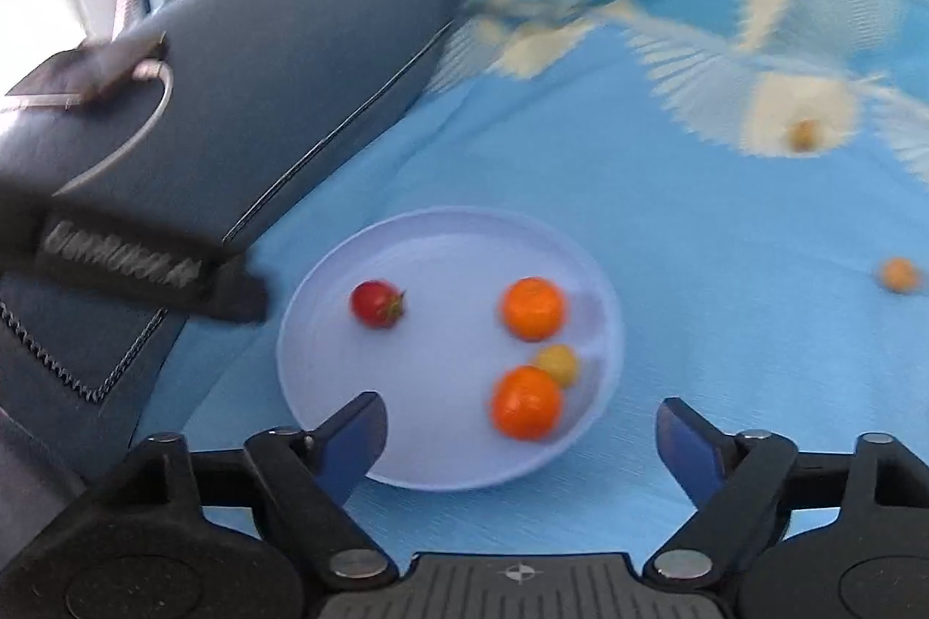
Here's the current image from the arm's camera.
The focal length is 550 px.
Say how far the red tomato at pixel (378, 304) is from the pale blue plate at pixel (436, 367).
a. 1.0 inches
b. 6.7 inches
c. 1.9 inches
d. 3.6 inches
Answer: c. 1.9 inches
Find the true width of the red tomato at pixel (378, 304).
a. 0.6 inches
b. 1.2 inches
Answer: b. 1.2 inches
